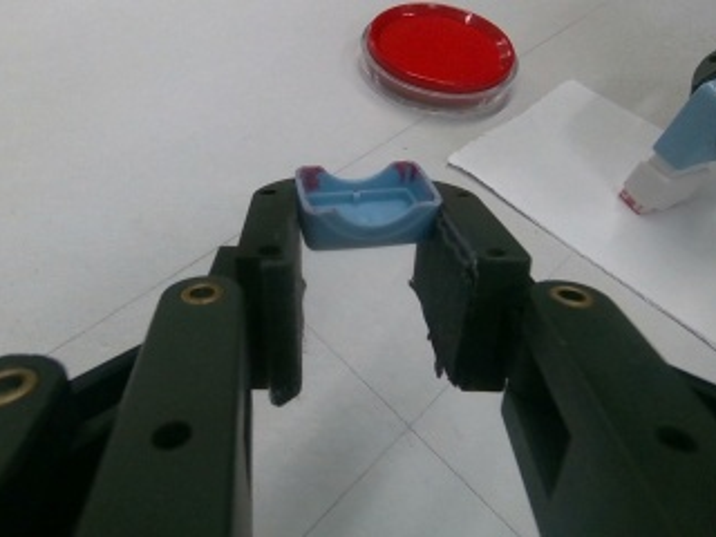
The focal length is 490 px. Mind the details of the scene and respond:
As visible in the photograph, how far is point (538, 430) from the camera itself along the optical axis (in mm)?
77

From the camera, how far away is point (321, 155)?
21.4cm

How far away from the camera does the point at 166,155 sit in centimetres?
20.2

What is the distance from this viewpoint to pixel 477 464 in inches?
5.75

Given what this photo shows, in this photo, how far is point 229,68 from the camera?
0.242 meters

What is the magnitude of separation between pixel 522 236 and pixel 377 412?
0.097 metres

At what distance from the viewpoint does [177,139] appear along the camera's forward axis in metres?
0.208

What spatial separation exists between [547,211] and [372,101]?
98 millimetres

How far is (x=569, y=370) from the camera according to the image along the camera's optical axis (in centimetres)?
6.5

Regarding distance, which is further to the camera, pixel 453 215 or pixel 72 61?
pixel 72 61

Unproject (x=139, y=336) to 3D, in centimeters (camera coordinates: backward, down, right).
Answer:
(-15.5, 2.2, -7.2)

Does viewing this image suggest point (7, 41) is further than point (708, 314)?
Yes

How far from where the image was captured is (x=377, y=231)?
0.099 m

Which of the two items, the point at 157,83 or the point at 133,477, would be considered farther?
the point at 157,83

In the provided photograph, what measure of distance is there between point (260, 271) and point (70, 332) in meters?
0.109

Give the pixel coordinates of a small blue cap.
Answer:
[368,206]

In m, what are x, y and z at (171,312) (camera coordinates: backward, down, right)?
(-0.070, 0.006, -0.028)

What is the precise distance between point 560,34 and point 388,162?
0.544 feet
